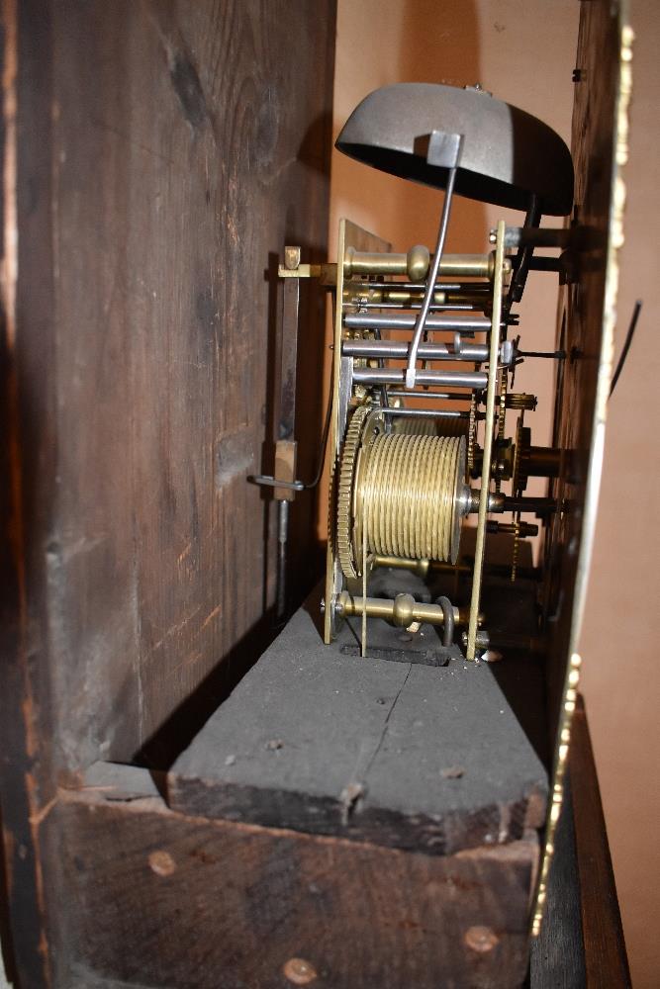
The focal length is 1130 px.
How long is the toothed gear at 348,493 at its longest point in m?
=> 0.066 m
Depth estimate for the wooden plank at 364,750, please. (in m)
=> 0.375 m
